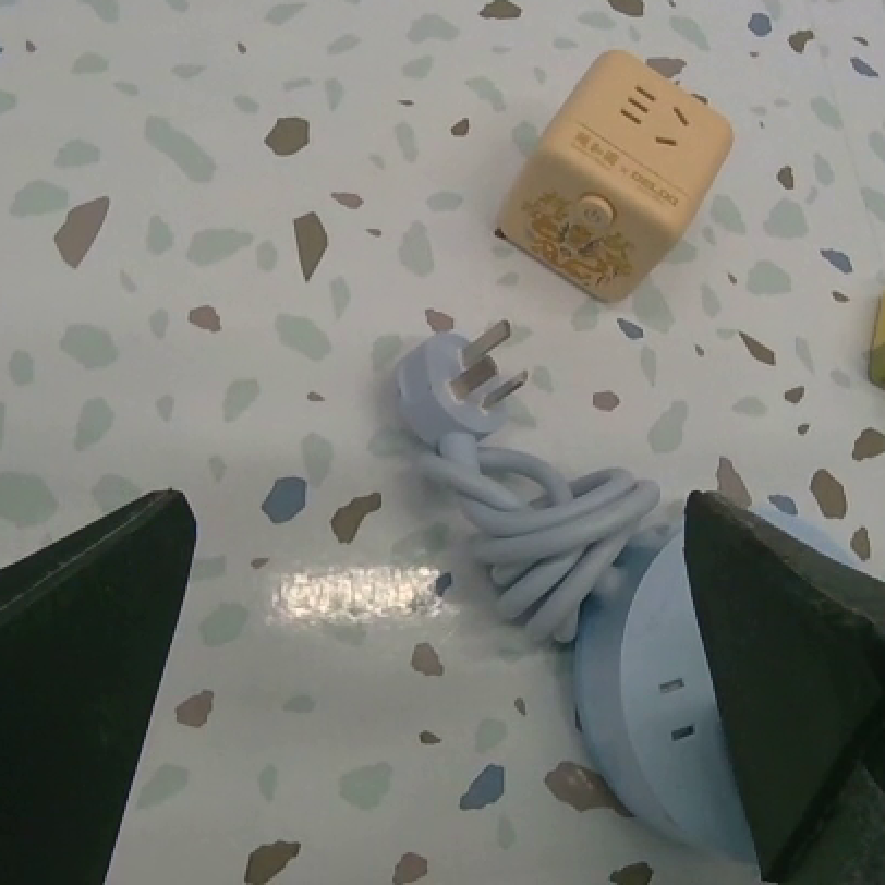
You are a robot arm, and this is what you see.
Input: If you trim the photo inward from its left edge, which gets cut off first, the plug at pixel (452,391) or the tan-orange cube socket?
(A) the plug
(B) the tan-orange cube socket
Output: A
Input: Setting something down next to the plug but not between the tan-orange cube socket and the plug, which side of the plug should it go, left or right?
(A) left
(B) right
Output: A
